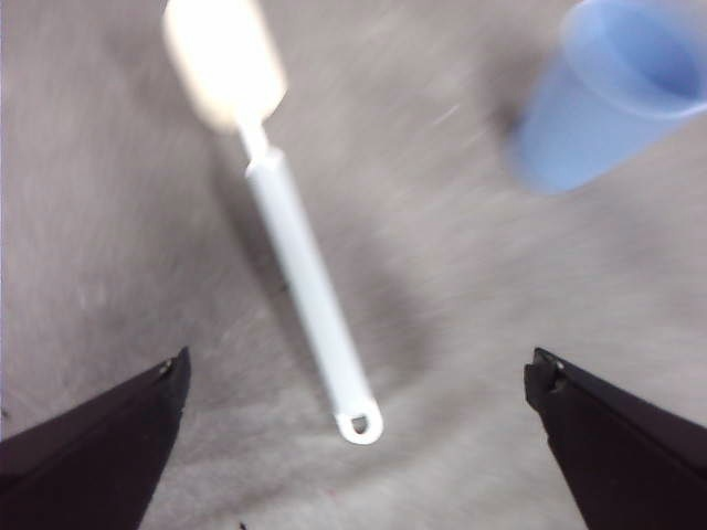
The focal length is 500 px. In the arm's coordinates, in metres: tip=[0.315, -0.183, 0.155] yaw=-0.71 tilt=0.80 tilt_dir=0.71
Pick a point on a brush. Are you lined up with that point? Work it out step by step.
Brush: pixel (305, 265)
Where the gripper would land if lowered straight down: (320, 430)
Gap right in the image ≈ -0.012 m
Gap up in the image ≈ 0.088 m
Image right, in the arm's axes = (cos(yaw), sin(yaw)) = (cos(-0.71), sin(-0.71)) = (0.758, -0.652)
Image up, in the arm's axes = (-sin(yaw), cos(yaw)) = (0.652, 0.758)
Move = gap right × image right + gap up × image up = -0.012 × (0.758, -0.652) + 0.088 × (0.652, 0.758) = (0.048, 0.075) m
Goal = tip + move = (0.315, -0.183) + (0.048, 0.075) = (0.363, -0.108) m
Length of the move = √(0.048² + 0.075²) = 0.089 m
Lined up (within 0.02 m)? 0.089 ≥ 0.02, so no
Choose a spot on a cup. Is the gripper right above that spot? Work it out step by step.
Cup: pixel (607, 95)
Where the gripper would land if lowered straight down: (320, 430)
Gap right in the image ≈ 0.130 m
Gap up in the image ≈ 0.150 m
Image right, in the arm's axes = (cos(yaw), sin(yaw)) = (cos(-0.71), sin(-0.71)) = (0.758, -0.652)
Image up, in the arm's axes = (-sin(yaw), cos(yaw)) = (0.652, 0.758)
Move = gap right × image right + gap up × image up = 0.130 × (0.758, -0.652) + 0.150 × (0.652, 0.758) = (0.196, 0.029) m
Goal = tip + move = (0.315, -0.183) + (0.196, 0.029) = (0.511, -0.154) m
Length of the move = √(0.196² + 0.029²) = 0.198 m
Lined up (within 0.02 m)? 0.198 ≥ 0.02, so no
